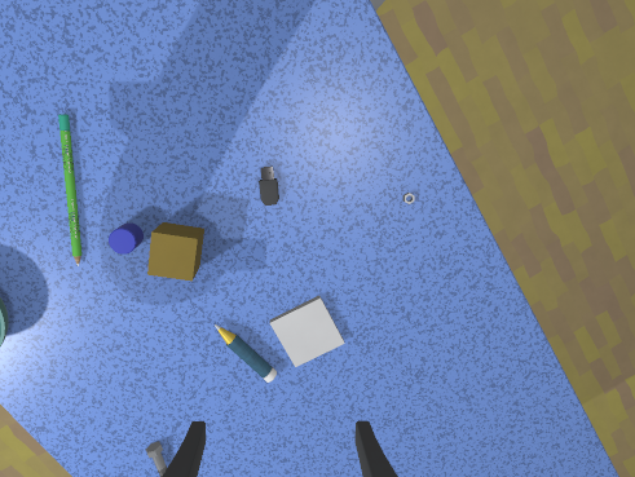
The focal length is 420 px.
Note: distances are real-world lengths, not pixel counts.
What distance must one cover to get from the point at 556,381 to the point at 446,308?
0.546 ft

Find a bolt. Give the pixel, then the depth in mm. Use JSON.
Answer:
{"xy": [157, 456], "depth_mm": 451}

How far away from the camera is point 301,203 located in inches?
16.08

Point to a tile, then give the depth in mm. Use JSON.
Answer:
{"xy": [307, 331], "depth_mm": 436}

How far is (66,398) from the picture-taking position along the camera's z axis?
1.430 ft

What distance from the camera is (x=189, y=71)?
366 millimetres

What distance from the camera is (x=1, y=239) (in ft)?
1.267

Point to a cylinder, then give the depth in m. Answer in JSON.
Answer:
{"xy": [126, 238], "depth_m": 0.375}

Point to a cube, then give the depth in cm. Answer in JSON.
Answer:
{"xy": [175, 251], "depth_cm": 36.6}

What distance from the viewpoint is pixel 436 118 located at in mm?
1231

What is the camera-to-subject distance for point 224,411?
0.459 metres

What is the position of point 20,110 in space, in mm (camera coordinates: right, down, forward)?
(-267, -114, 359)

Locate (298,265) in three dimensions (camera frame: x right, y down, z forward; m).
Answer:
(-0.021, 0.028, 0.424)

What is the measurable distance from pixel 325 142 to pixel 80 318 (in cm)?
30.3

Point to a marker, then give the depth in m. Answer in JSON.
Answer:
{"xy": [247, 354], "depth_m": 0.428}

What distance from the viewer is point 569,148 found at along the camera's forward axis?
129.8cm

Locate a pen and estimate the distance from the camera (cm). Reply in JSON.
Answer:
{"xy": [70, 186], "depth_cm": 37.3}

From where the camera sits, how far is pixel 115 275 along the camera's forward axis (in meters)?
0.407
